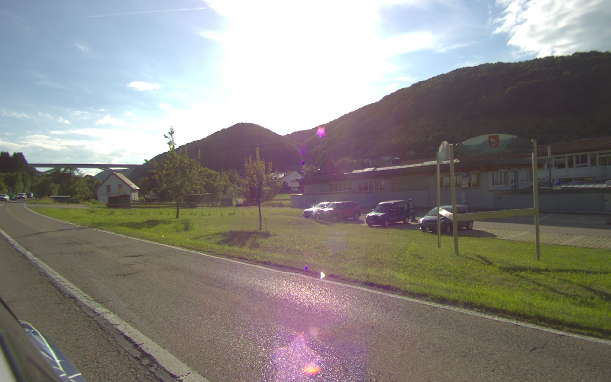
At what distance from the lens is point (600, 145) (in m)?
37.9

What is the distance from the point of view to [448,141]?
32.0ft

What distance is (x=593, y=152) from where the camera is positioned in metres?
38.2

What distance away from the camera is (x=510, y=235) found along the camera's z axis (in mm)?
17885

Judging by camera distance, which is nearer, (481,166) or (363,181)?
(481,166)

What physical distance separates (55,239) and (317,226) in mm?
16775

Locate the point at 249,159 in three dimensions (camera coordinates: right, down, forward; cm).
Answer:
(-289, -169, 1810)

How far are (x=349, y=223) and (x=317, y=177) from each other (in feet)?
82.0

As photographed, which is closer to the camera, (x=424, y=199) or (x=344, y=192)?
(x=424, y=199)

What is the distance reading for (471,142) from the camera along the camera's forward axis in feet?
29.7

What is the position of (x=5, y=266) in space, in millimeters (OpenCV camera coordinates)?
(-6223, 1571, 6700)

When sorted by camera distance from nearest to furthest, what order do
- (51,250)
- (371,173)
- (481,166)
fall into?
1. (51,250)
2. (481,166)
3. (371,173)

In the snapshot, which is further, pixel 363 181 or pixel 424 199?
pixel 363 181

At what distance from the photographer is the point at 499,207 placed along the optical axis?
31106 millimetres

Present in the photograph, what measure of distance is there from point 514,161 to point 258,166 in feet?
93.7

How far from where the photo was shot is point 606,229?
18.8m

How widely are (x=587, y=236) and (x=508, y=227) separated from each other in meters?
4.83

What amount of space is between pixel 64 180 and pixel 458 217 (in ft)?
273

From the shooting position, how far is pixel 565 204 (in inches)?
1082

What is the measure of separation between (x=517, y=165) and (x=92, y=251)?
4113cm

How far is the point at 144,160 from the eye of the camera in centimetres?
2465

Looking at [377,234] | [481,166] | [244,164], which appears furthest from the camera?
[481,166]

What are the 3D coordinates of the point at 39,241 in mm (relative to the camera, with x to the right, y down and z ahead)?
(-8615, 1662, 10473)
